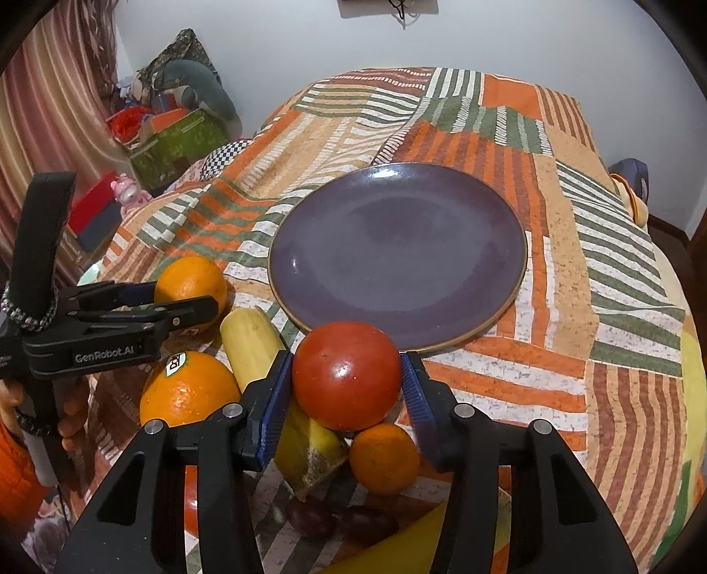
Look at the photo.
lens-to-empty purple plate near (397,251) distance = 7.8 inches
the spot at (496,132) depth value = 11.4 inches
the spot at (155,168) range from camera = 43.8 inches
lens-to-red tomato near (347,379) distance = 3.9 inches
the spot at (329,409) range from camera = 3.9 inches
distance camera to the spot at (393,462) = 3.7 inches
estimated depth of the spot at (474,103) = 13.0 inches
